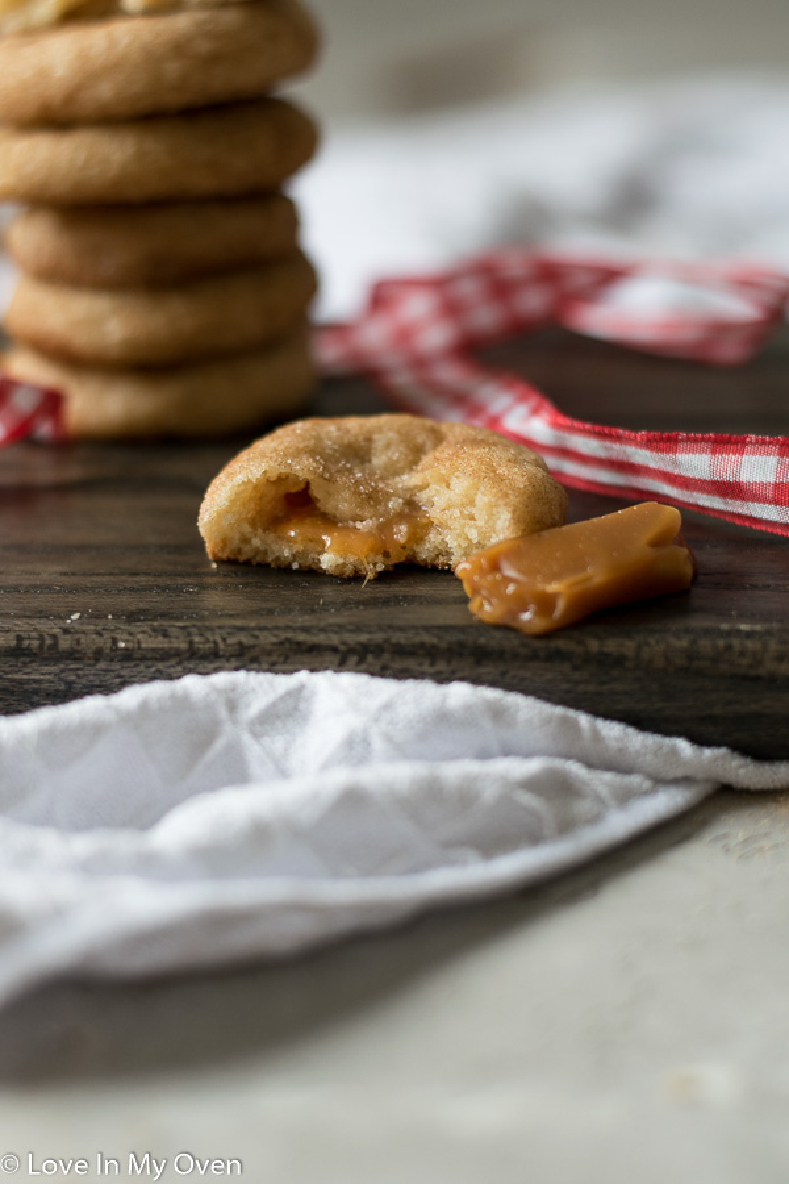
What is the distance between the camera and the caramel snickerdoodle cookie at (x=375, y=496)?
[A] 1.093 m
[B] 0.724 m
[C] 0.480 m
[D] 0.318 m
D
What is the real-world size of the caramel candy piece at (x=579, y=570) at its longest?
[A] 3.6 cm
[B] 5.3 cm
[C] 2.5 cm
A
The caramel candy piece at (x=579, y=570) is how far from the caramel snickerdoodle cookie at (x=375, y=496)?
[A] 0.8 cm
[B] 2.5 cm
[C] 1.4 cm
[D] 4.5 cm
D
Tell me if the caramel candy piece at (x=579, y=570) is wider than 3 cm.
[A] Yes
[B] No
B
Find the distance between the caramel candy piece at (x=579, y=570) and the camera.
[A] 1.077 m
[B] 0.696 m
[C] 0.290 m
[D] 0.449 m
C
